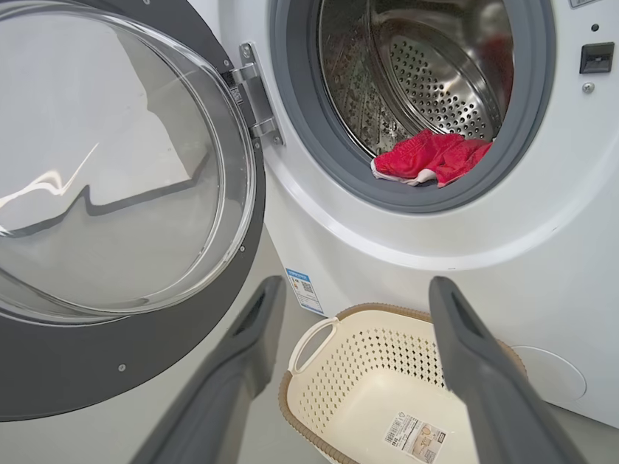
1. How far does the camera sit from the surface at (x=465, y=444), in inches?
Around 19.0 in.
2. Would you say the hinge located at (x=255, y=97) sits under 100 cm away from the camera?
Yes
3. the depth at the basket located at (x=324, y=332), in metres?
I'd estimate 0.583 m.
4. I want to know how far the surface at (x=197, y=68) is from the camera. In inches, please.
17.8 in, roughly.
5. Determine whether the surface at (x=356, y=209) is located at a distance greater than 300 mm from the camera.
Yes
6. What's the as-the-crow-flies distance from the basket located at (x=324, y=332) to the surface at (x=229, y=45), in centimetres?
Close to 44.5 cm.
